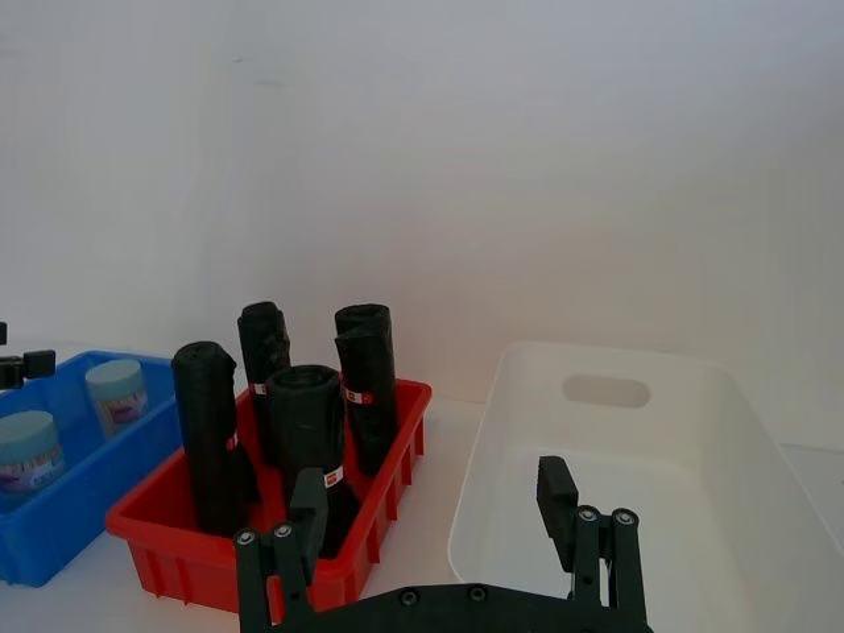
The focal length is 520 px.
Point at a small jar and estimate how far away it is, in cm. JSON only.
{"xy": [115, 385], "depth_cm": 50.1}
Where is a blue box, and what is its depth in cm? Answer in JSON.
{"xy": [48, 526], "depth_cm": 37.2}
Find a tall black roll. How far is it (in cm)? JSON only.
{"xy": [306, 401], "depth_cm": 32.3}
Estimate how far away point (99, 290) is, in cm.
71.9
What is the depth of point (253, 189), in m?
0.59
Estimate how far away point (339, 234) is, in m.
0.58
